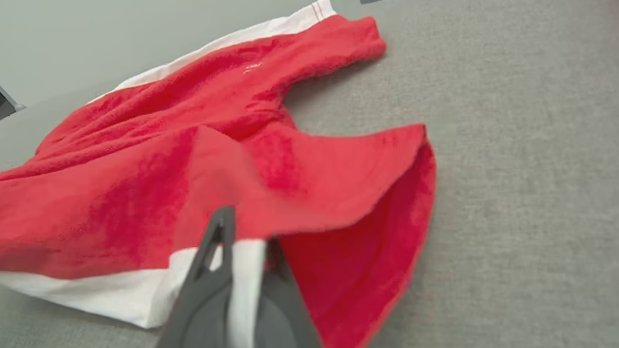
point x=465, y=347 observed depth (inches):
5.7
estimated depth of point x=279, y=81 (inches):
10.8
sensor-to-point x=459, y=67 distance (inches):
10.2
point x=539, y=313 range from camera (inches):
5.8
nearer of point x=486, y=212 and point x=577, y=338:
point x=577, y=338
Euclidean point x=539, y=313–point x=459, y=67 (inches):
6.2
